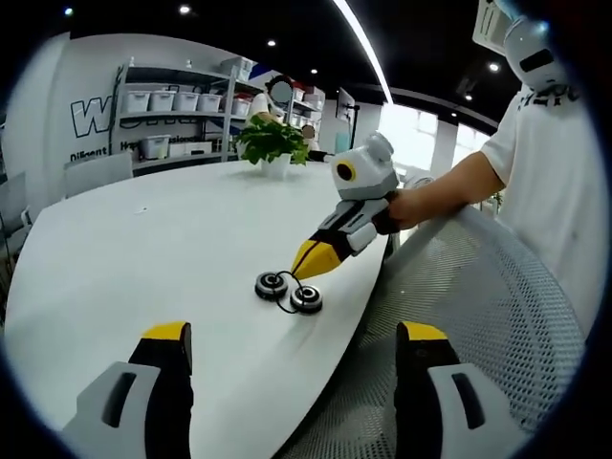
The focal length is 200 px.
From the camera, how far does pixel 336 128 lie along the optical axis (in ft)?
17.632

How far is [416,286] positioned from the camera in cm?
25.5

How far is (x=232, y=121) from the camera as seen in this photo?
9.205ft

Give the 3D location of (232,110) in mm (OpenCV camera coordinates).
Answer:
(-991, -1769, 2411)

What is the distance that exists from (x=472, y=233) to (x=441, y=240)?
0.068 meters

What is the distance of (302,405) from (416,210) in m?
0.279

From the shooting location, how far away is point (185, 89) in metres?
1.966

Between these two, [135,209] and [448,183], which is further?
[135,209]

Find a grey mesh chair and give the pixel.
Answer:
[460, 287]

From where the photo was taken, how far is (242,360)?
170mm

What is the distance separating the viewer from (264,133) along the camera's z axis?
0.859 metres

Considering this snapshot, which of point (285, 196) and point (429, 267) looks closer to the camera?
point (429, 267)

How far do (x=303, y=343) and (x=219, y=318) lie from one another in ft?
0.338

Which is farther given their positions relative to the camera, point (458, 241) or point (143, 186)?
point (143, 186)

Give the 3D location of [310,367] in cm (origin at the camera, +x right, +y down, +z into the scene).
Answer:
(0.9, 13.8, 17.5)

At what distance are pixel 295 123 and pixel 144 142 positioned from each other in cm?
296.1

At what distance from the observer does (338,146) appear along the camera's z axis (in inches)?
83.42

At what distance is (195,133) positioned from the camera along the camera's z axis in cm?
249.7
